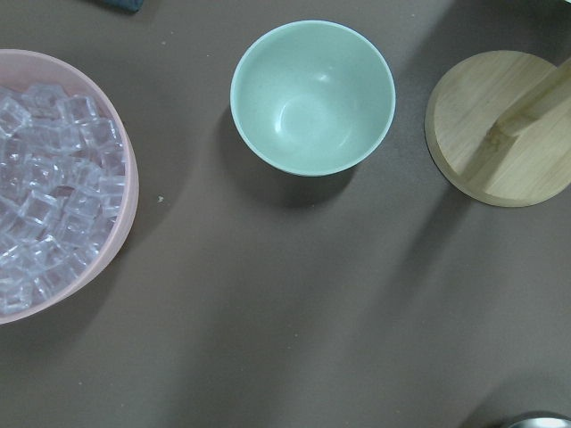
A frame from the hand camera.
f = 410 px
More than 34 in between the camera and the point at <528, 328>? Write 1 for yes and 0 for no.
0
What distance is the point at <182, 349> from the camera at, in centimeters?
35.9
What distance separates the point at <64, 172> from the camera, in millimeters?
335
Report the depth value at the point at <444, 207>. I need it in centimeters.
37.9
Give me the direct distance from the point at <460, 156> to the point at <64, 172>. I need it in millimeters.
342
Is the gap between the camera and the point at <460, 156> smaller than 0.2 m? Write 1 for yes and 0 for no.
0
